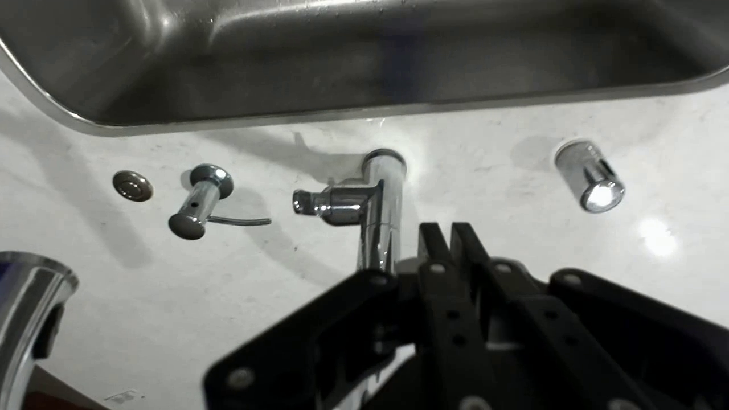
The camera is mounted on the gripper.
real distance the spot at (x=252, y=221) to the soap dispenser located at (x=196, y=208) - 10.4 centimetres
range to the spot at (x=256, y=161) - 48.4 centimetres
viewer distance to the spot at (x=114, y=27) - 51.4 centimetres
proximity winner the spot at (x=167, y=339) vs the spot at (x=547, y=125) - the spot at (x=547, y=125)
